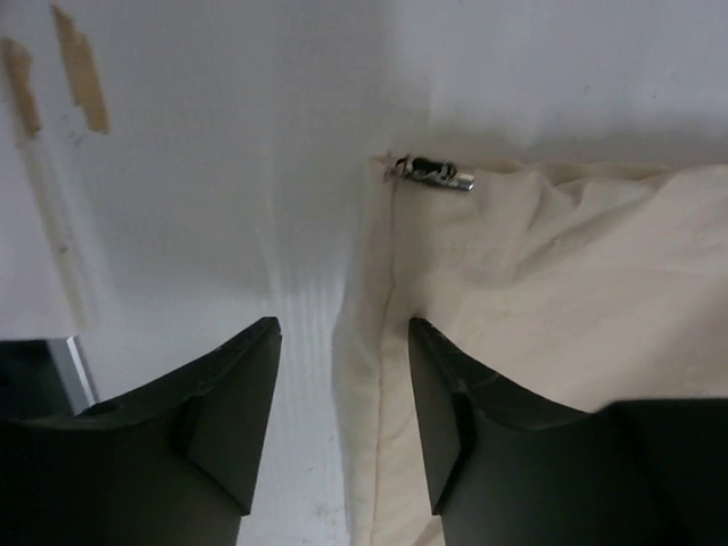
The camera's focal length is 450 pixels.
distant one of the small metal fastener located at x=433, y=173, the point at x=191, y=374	The small metal fastener located at x=433, y=173
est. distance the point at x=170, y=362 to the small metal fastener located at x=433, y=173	12.3 cm
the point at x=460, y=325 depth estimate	16.1 cm
